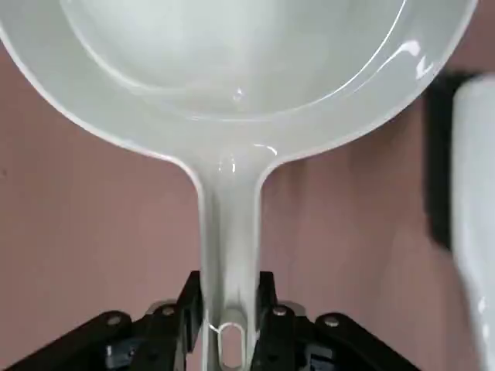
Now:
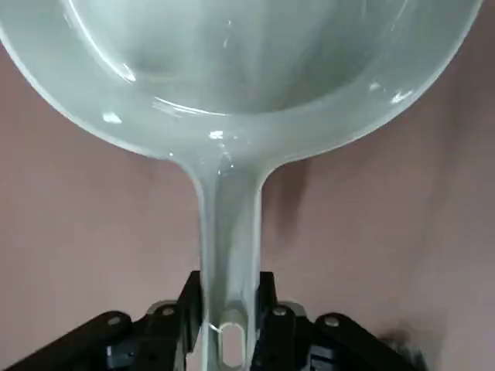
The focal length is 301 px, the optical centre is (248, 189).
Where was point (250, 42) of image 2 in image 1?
out of view
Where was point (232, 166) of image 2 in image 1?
moved
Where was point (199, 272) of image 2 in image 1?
on the gripper
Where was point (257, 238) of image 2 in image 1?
moved
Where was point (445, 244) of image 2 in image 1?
out of view
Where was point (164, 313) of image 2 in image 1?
on the gripper
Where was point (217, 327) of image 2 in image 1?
moved
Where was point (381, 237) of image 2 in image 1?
out of view
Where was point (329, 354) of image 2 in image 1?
on the gripper
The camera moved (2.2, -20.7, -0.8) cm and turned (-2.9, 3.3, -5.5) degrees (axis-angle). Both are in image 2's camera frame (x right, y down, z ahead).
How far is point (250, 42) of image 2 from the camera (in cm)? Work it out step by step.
Match in image 1: out of view, so can't triangulate
Depth: about 16.6 cm
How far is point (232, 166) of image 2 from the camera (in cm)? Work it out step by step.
Match in image 1: it moved, so can't triangulate
Depth: about 14.5 cm
